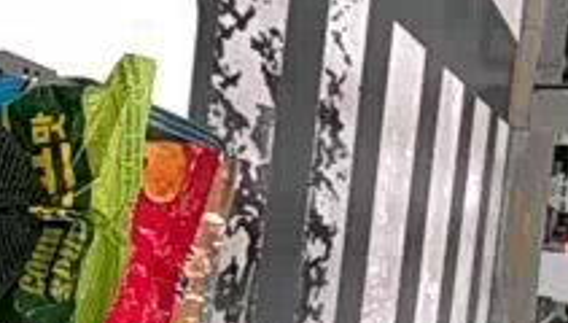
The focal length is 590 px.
In three-dimensional space, how far apart are the point at (388, 82) and the point at (243, 114)? (Unit: metres) Roughly 1.35 meters
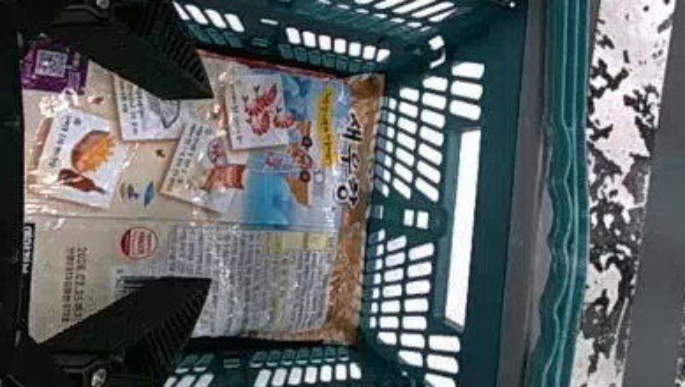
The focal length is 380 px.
In three-dimensional space, how far apart are the point at (659, 30) and the point at (622, 71)? (Unit: metres) Roughly 0.27 meters
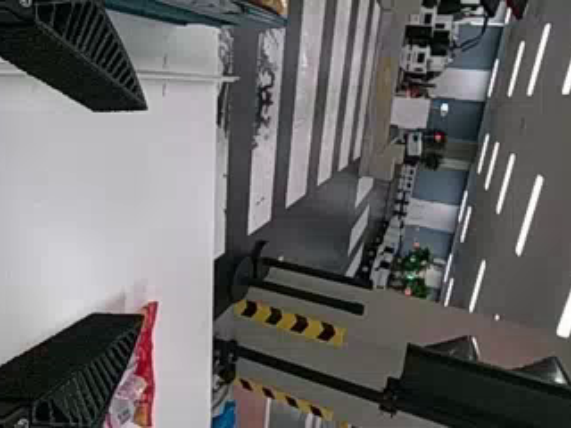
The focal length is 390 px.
In three-dimensional space, how far apart are the point at (382, 66) and the point at (261, 111)? (Unit: metres) Roughly 4.66 meters
